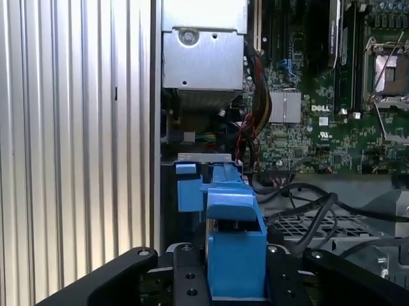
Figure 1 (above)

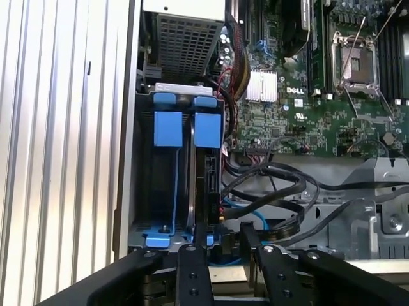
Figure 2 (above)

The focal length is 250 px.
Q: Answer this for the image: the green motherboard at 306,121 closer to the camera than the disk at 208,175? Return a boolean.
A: false
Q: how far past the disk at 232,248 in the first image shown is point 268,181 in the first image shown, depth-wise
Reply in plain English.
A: How much farther point 268,181 in the first image shown is than the disk at 232,248 in the first image shown from the camera: 9.8 inches.
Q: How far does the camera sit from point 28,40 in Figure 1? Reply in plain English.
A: The camera sees point 28,40 in Figure 1 at a depth of 13.2 inches.
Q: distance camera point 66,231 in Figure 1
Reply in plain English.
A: The camera is separated from point 66,231 in Figure 1 by 13.8 inches.
